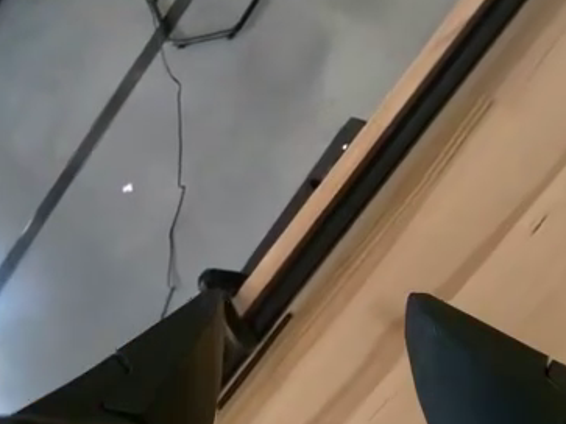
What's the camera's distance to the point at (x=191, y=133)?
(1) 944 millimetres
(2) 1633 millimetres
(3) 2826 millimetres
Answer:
2
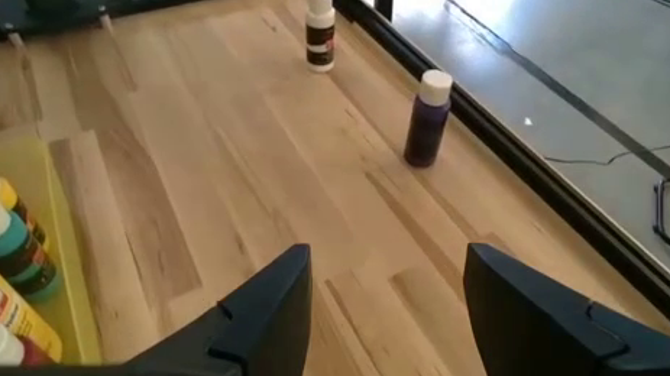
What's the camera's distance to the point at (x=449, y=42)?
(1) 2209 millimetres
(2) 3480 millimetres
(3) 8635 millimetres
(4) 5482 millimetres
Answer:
1
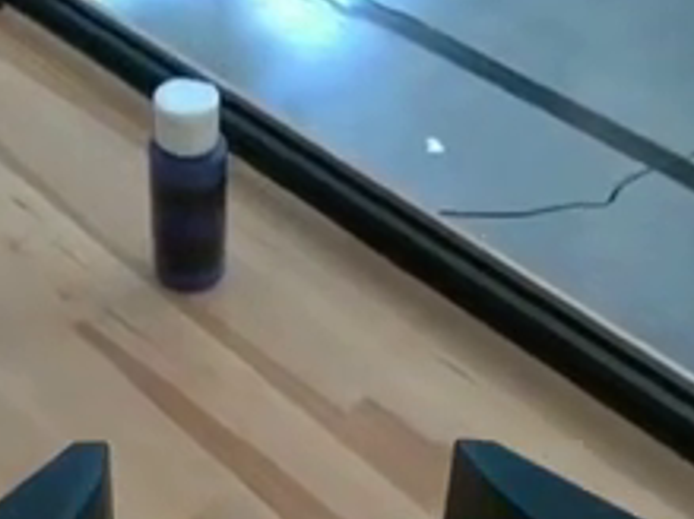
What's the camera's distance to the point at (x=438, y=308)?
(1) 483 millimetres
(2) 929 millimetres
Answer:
1
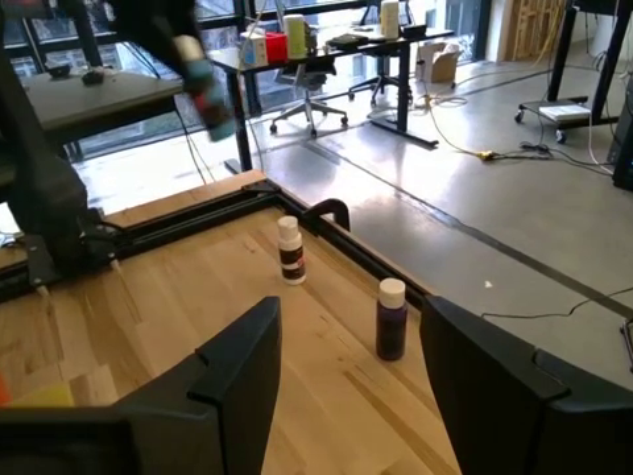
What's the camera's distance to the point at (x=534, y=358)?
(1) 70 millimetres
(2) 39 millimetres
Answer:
1
